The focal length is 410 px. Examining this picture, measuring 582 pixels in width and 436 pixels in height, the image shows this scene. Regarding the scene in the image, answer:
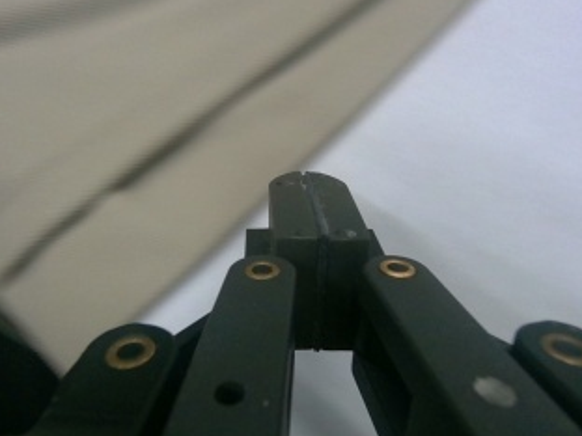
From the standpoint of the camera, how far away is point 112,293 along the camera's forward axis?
4.25 inches

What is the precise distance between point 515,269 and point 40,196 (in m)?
0.153

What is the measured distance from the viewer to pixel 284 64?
6.45 inches

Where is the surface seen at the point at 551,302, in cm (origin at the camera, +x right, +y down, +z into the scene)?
(7.1, 2.3, 11.3)

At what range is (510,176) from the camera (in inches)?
5.26

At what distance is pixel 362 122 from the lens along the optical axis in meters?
0.148

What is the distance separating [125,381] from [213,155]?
0.105m

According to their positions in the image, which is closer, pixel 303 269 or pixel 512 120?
pixel 303 269

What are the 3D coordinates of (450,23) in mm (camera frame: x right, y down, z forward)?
(66, -81, 170)

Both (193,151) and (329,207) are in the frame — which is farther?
(193,151)

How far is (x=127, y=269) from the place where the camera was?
0.372 feet

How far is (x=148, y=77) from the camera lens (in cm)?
16.6

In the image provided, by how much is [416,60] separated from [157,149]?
106mm

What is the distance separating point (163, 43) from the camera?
0.574 feet

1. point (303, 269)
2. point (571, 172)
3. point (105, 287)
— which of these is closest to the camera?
point (303, 269)

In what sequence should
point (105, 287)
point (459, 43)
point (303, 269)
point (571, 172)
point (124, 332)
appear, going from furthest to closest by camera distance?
point (459, 43) → point (571, 172) → point (105, 287) → point (303, 269) → point (124, 332)

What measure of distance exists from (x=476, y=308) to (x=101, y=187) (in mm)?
126

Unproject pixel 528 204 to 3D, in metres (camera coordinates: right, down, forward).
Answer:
(0.074, -0.004, 0.128)

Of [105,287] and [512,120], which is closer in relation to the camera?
[105,287]

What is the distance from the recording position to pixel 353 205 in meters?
0.092

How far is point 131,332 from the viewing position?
0.195 ft

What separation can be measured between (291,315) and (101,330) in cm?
6.4

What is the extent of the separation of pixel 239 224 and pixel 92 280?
4.4 centimetres
